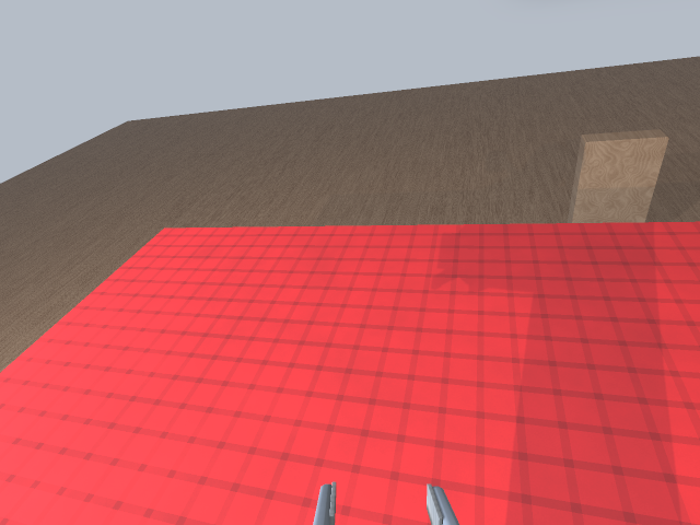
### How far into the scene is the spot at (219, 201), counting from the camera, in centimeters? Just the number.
272.9

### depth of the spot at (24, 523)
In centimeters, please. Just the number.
25.1

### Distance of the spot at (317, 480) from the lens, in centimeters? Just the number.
24.2

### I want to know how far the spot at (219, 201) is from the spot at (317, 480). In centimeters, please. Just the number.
268.6

